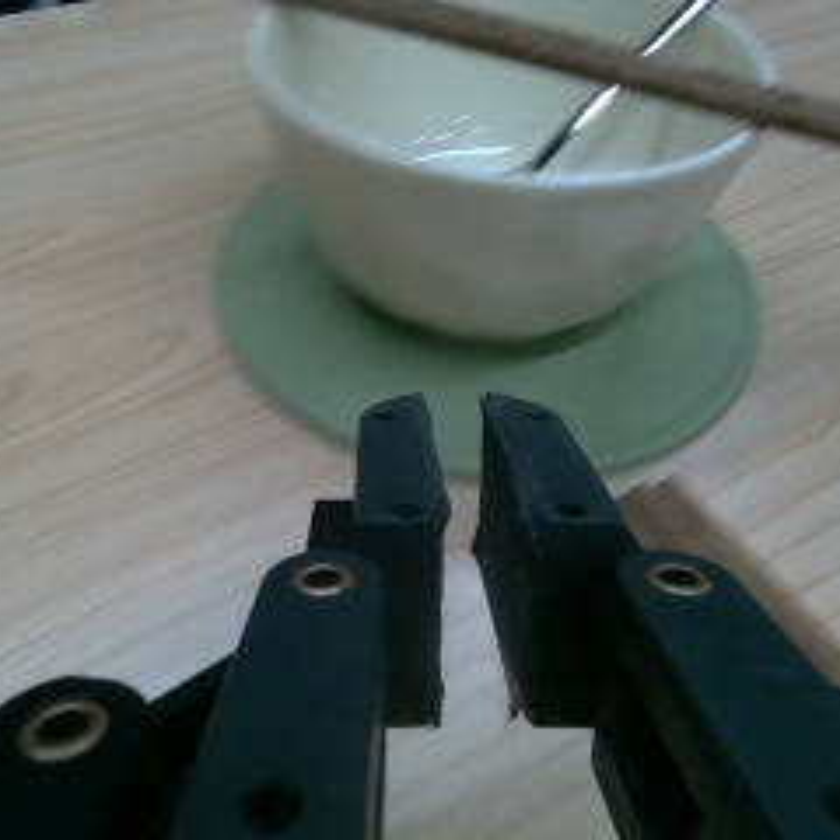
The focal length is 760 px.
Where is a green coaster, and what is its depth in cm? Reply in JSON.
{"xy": [638, 376], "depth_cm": 20.4}
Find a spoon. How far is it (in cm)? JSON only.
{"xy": [551, 148], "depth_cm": 23.2}
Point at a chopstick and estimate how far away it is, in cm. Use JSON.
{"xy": [789, 110], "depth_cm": 16.4}
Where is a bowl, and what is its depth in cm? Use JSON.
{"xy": [488, 253], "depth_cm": 15.1}
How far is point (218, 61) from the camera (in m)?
0.332
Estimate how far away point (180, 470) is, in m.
0.181
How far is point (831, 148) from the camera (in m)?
0.307
